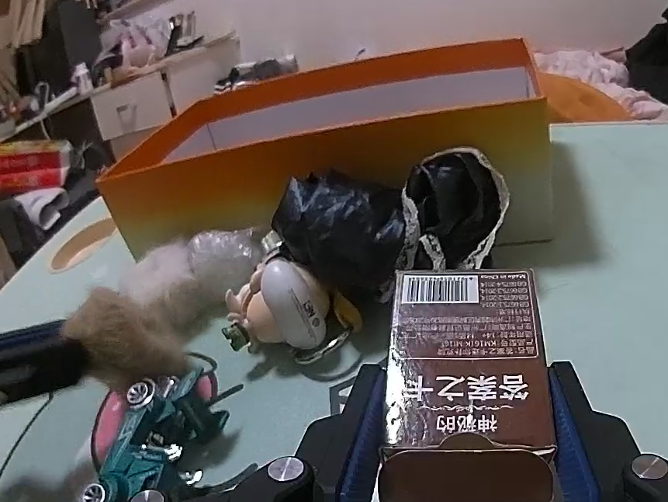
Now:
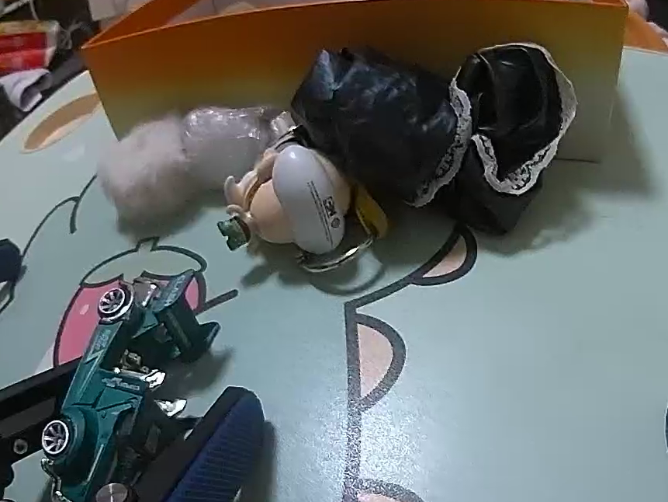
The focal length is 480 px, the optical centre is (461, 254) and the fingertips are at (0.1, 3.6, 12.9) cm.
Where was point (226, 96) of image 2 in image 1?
[222, 220]
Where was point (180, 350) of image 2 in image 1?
[196, 432]
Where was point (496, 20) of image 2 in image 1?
[434, 132]
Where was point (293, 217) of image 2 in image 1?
[281, 320]
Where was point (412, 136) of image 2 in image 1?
[368, 244]
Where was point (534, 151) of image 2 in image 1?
[477, 242]
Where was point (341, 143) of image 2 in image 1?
[311, 256]
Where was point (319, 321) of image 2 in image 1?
[310, 404]
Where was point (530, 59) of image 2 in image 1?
[464, 163]
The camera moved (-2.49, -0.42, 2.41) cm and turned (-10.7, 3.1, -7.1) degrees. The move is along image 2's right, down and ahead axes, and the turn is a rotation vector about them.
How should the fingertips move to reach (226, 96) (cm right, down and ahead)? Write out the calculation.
Same point in image 1: (222, 220)
Lens distortion: too large to triangulate
Depth: about 17.4 cm
Right of the camera: about -9.7 cm
Down from the camera: about -6.5 cm
From the fingertips = (right, down, depth) - fingertips = (-9.7, -6.5, 17.4) - (0.1, 3.6, 12.9) = (-9.8, -10.1, 4.5) cm
Would the fingertips close on that exact spot? no
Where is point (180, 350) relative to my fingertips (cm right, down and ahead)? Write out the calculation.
Same point in image 1: (196, 432)
Lens distortion: too large to triangulate
Depth: about 12.2 cm
Right of the camera: about -8.3 cm
Down from the camera: about 2.8 cm
From the fingertips = (right, down, depth) - fingertips = (-8.3, 2.8, 12.2) - (0.1, 3.6, 12.9) = (-8.4, -0.8, -0.7) cm
Would the fingertips close on that exact spot? no
